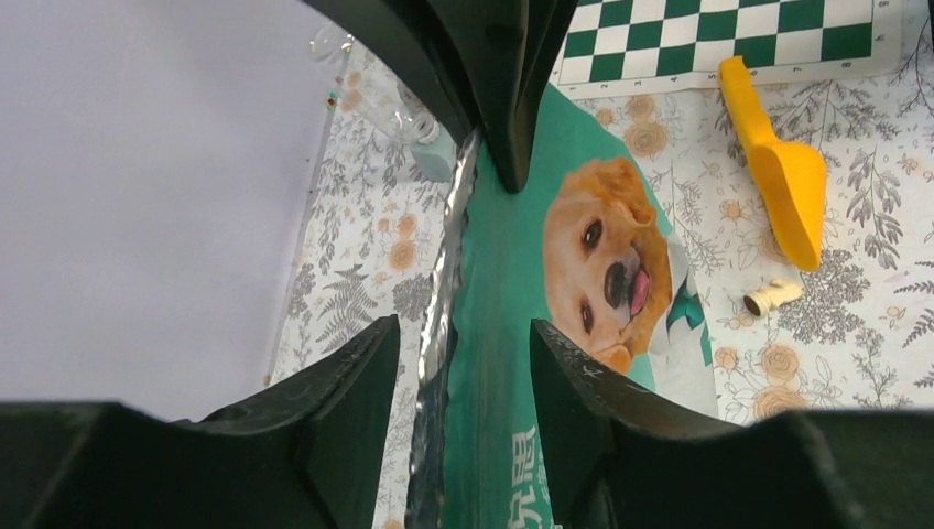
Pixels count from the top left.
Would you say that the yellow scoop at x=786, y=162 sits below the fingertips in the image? No.
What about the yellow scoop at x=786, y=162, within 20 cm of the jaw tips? no
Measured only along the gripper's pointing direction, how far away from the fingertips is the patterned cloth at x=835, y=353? Roughly 0.112 m.
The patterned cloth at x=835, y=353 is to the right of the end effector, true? yes
